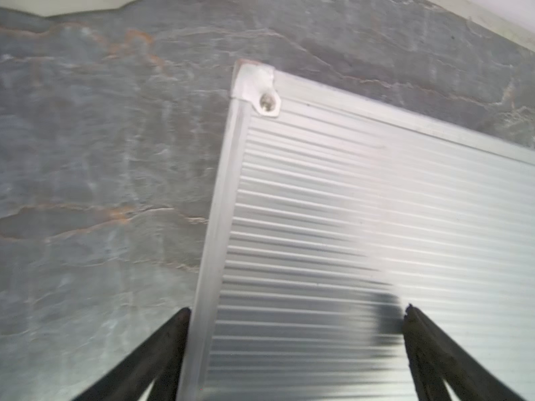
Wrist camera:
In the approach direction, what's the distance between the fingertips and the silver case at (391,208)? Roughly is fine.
roughly 2 centimeters
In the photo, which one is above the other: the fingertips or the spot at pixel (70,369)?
the fingertips
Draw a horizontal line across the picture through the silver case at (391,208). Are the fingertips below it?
yes
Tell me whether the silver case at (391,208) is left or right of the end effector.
right
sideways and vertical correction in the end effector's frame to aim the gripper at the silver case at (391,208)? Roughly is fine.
4 centimeters to the right, 4 centimeters up
